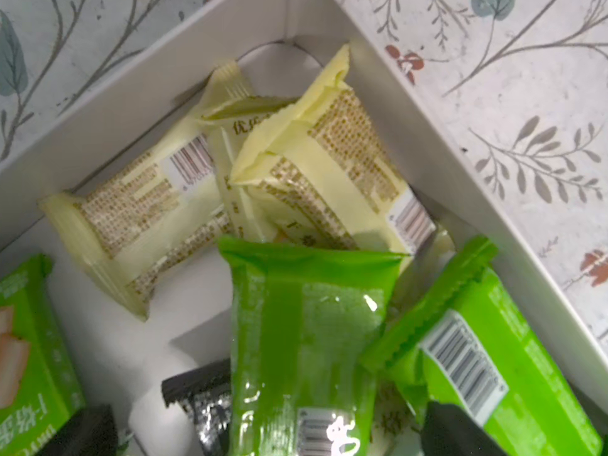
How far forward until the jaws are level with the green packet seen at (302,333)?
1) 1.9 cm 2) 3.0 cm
2) 3.0 cm
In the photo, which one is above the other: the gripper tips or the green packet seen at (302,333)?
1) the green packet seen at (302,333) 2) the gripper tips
1) the green packet seen at (302,333)
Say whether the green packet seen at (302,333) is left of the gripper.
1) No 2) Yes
1) No
